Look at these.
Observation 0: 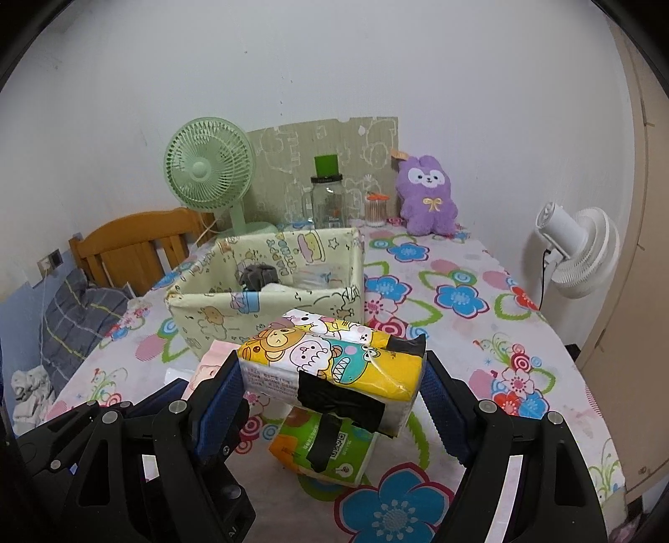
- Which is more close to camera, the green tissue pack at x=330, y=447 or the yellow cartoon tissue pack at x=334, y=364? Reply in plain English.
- Measured from the camera, the closer of the green tissue pack at x=330, y=447 and the yellow cartoon tissue pack at x=334, y=364 is the yellow cartoon tissue pack.
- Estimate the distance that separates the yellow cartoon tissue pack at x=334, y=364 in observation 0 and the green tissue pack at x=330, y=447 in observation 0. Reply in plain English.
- Going straight from the yellow cartoon tissue pack at x=334, y=364 in observation 0 to the green tissue pack at x=330, y=447 in observation 0 covers 4.5 inches.
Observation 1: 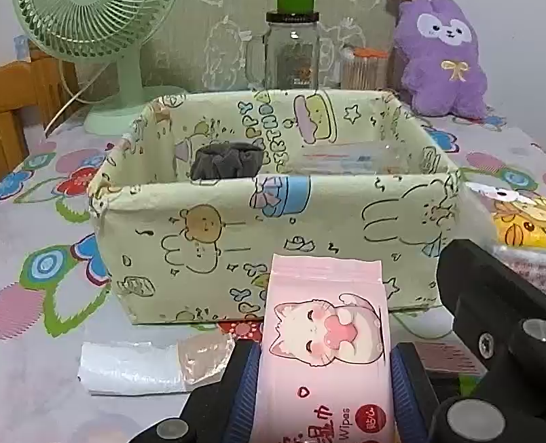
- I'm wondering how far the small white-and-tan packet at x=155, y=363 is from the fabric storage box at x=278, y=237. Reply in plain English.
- The distance from the fabric storage box at x=278, y=237 to the small white-and-tan packet at x=155, y=363 is 3.7 inches.
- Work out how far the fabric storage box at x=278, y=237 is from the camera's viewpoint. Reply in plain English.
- From the viewpoint of this photo, the fabric storage box at x=278, y=237 is 8.4 inches away.
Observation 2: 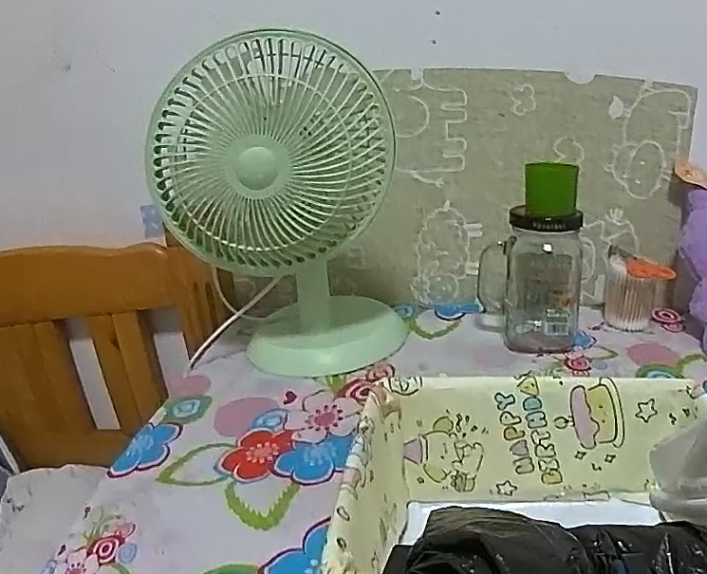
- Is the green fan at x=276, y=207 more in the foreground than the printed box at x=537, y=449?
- no
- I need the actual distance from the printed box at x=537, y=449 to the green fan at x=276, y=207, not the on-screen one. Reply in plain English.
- Measured point to point, the printed box at x=537, y=449 and the green fan at x=276, y=207 are 11.1 inches apart.
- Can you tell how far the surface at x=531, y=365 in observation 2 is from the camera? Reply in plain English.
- The surface at x=531, y=365 in observation 2 lies at roughly 21.4 inches from the camera.
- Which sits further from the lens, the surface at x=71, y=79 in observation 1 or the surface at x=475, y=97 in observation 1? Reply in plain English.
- Between the surface at x=71, y=79 in observation 1 and the surface at x=475, y=97 in observation 1, the one that lies farther from the camera is the surface at x=71, y=79 in observation 1.
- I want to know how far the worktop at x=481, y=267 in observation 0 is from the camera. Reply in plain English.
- The worktop at x=481, y=267 in observation 0 sits 16.0 inches from the camera.
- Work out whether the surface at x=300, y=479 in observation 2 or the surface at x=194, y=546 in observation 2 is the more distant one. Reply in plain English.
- Between the surface at x=300, y=479 in observation 2 and the surface at x=194, y=546 in observation 2, the object deeper in the scene is the surface at x=300, y=479 in observation 2.
